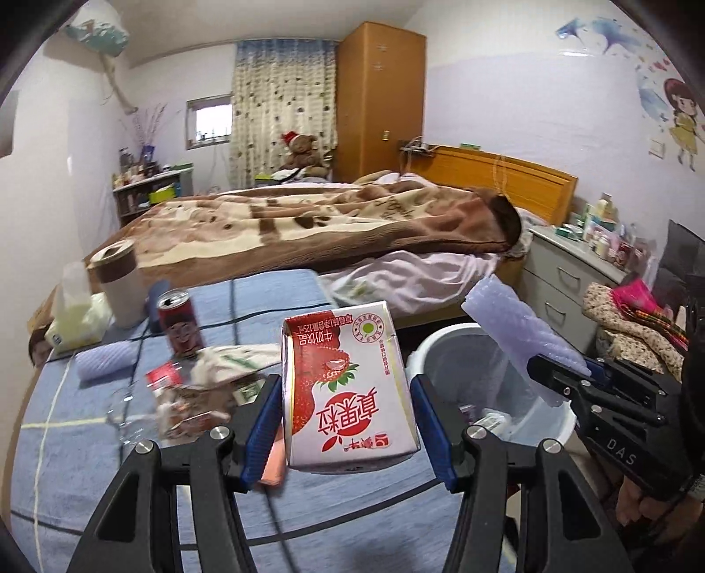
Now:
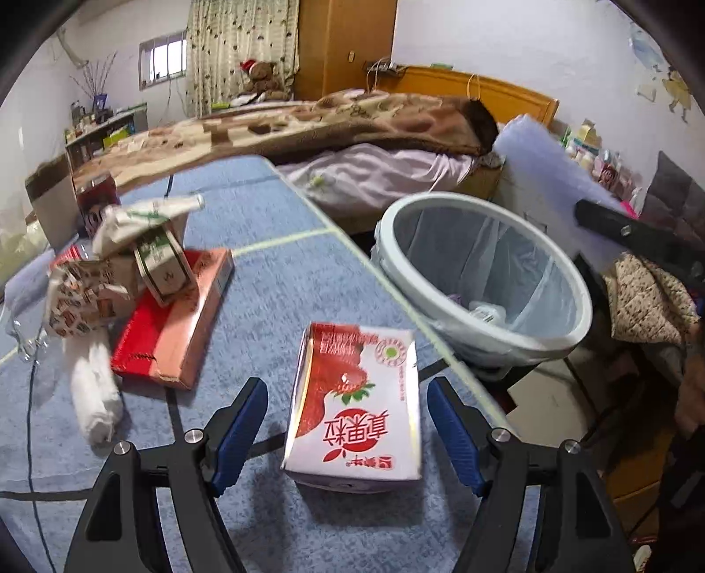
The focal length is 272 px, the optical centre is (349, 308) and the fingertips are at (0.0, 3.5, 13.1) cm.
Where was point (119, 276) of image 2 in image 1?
[214, 399]
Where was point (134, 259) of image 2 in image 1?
[230, 393]
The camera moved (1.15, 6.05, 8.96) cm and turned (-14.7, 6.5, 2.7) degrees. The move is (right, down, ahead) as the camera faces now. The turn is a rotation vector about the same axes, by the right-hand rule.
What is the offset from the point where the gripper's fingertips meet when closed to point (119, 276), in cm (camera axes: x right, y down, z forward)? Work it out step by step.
In image 1: (214, 399)
Lens distortion: too large to triangulate
Estimated depth ~ 13.0 cm
Right of the camera ~ -15.2 cm
Down from the camera ~ -2.1 cm
From the fingertips = (right, down, depth) - fingertips = (-15.2, -2.1, 13.0) - (0.0, 3.5, 13.1) = (-15.2, -5.6, -0.1) cm
Would the fingertips close on that exact spot? no
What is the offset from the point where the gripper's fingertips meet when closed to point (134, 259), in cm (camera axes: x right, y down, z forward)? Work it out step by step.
In image 1: (230, 393)
Lens distortion: too large to triangulate
Estimated depth ~ 13.6 cm
Right of the camera ~ -14.3 cm
Down from the camera ~ -3.3 cm
From the fingertips = (right, down, depth) - fingertips = (-14.3, -3.3, 13.6) - (0.0, 3.5, 13.1) = (-14.3, -6.8, 0.5) cm
Would the fingertips close on that exact spot? no
